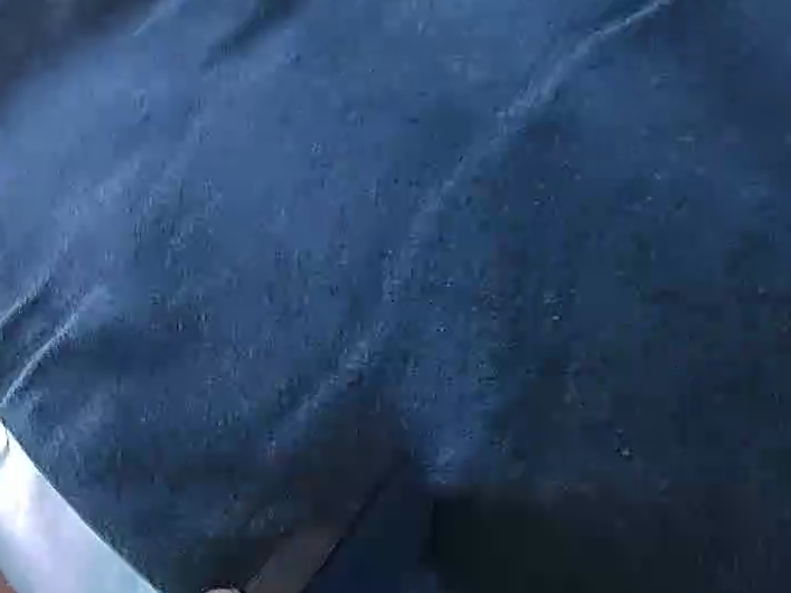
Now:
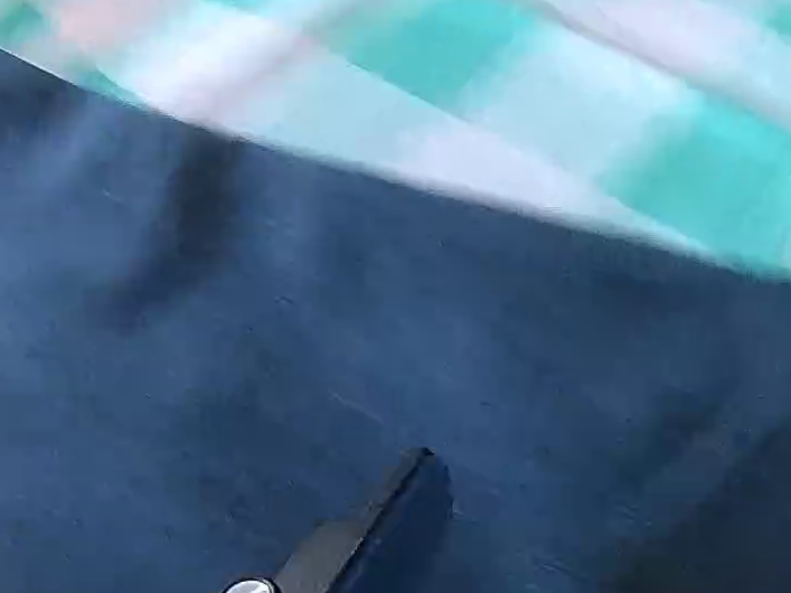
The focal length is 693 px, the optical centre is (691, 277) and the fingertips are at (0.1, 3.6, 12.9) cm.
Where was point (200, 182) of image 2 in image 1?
out of view
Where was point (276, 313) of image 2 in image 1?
[344, 14]
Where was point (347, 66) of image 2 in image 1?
out of view
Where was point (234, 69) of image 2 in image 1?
out of view
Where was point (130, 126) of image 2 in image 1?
out of view
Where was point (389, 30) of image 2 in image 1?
out of view
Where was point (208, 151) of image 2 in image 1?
out of view
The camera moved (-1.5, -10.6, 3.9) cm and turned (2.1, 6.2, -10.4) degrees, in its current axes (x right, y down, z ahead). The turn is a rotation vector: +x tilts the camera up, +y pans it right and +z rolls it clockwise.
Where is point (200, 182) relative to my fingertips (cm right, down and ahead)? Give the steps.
In image 1: out of view, so can't triangulate
Depth ≈ 15.5 cm
Right of the camera ≈ -13.6 cm
Down from the camera ≈ -2.6 cm
Offset = (right, down, depth) − fingertips = (-13.6, -2.6, 15.5) − (0.1, 3.6, 12.9) = (-13.7, -6.2, 2.6) cm
Would the fingertips close on that exact spot? no
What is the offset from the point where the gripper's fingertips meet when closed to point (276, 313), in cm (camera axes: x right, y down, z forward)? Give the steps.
In image 1: (344, 14)
Lens distortion: too large to triangulate
Depth ≈ 13.9 cm
Right of the camera ≈ -9.6 cm
Down from the camera ≈ 0.8 cm
Offset = (right, down, depth) − fingertips = (-9.6, 0.8, 13.9) − (0.1, 3.6, 12.9) = (-9.7, -2.8, 1.0) cm
Would the fingertips close on that exact spot? no
